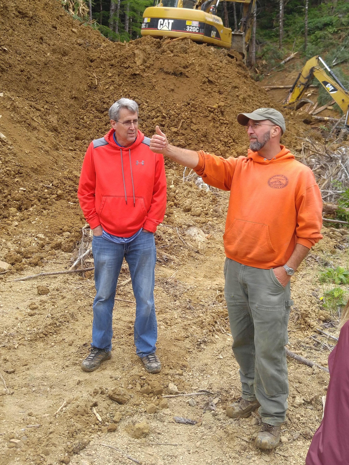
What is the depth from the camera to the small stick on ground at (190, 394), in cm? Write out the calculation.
Edges: (161, 396), (213, 392)
True size parallel to the image plane ≈ 38.1 cm
Size in pixels = √((213 − 161)² + (396 − 392)²) = 52 px
Focal length ≈ 500 px
Depth = focal length × true size / size in pixels = 500 × 38.1 / 52 = 366.3 cm
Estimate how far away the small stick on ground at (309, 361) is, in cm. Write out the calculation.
Edges: (285, 351), (328, 372)
True size parallel to the image plane ≈ 38.9 cm
Size in pixels = √((328 − 285)² + (372 − 351)²) = 48 px
Depth = focal length × true size / size in pixels = 500 × 38.9 / 48 = 405.2 cm
